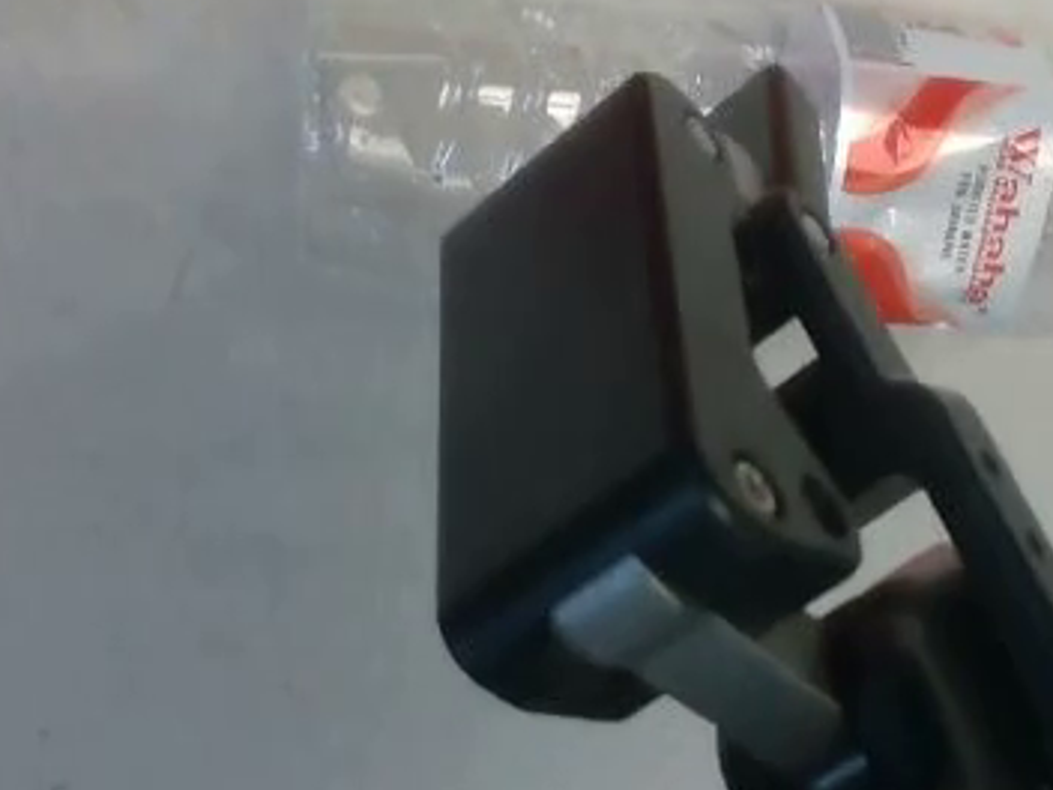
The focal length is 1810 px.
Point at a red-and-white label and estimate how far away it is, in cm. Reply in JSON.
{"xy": [949, 112], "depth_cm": 37.2}
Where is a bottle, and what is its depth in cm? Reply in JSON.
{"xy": [1003, 187], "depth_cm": 37.9}
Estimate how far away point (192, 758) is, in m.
0.51
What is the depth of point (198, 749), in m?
0.51
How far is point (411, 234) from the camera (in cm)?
36.9
